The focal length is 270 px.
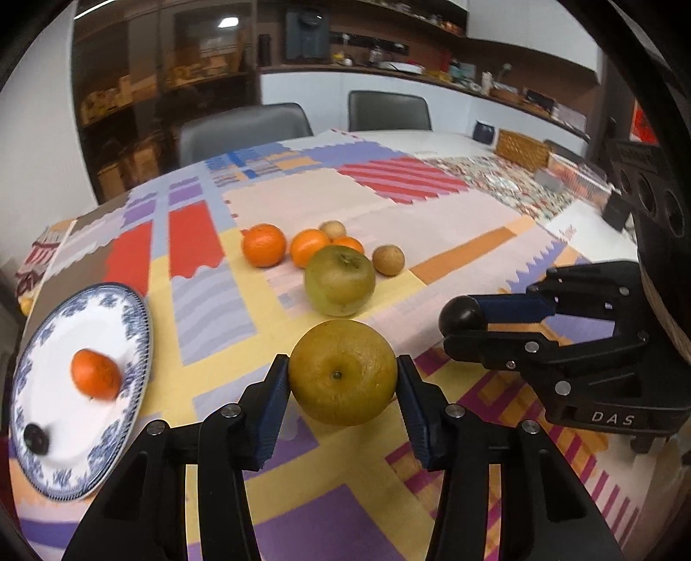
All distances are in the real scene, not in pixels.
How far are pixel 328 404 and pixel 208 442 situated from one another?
52mm

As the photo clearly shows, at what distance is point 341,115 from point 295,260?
1.220 m

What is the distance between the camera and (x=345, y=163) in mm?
445

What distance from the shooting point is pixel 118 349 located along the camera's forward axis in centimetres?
15.2

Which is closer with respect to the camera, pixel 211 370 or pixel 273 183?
pixel 211 370

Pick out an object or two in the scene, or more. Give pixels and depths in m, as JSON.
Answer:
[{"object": "big yellow-green citrus", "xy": [342, 372], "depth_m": 0.102}, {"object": "blue-and-white plate", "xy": [138, 319], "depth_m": 0.166}]

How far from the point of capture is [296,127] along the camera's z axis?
630 millimetres

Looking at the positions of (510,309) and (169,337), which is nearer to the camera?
(510,309)

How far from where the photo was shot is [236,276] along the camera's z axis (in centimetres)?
22.1

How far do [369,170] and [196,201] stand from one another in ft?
0.938

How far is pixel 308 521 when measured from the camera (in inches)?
3.82

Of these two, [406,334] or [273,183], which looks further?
[273,183]

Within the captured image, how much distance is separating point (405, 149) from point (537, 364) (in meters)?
0.592

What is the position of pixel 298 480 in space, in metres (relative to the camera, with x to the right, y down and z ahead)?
(-0.023, 0.099, 0.113)

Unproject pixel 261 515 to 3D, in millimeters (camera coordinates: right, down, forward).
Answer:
(-42, 114, 97)

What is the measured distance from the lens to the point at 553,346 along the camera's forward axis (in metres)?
0.089

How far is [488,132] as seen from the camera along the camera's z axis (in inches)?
29.85

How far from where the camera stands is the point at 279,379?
0.098m
